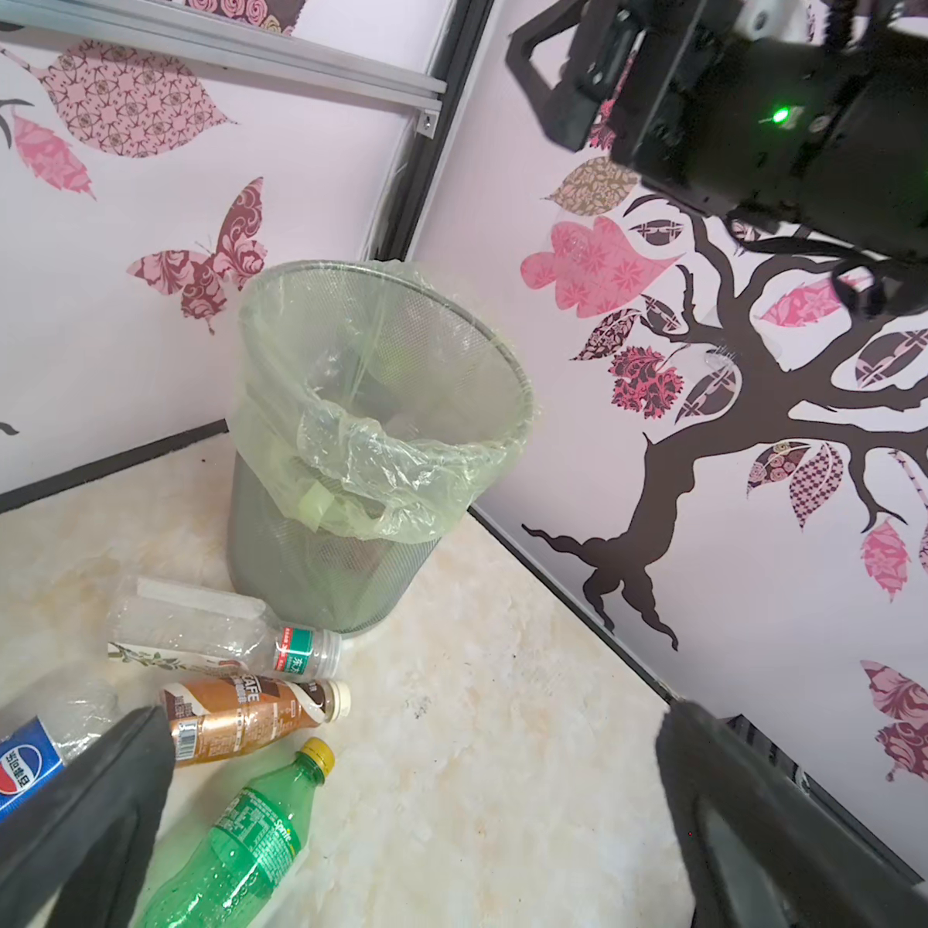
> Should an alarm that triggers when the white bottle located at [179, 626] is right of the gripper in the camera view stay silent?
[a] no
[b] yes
b
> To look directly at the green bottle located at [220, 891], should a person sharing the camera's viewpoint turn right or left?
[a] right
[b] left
b
